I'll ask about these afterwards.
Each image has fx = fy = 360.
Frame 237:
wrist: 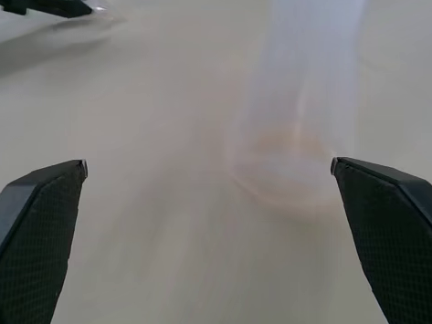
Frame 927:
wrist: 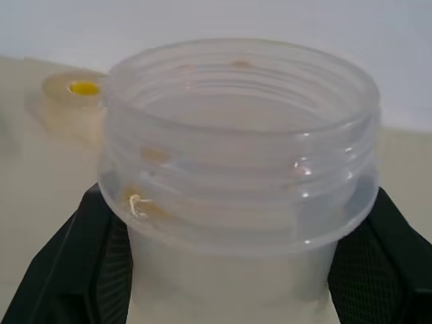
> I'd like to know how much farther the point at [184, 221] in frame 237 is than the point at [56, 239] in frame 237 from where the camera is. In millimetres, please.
132 mm
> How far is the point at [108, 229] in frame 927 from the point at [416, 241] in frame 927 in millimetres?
57 mm
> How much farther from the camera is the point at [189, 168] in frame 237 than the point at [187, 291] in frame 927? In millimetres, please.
170 mm
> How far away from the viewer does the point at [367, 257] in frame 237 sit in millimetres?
87 mm
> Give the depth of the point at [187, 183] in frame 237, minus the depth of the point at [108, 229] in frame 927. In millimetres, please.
167 mm
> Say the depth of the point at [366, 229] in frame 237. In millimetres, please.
87 mm
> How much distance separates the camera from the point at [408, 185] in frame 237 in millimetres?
76 mm
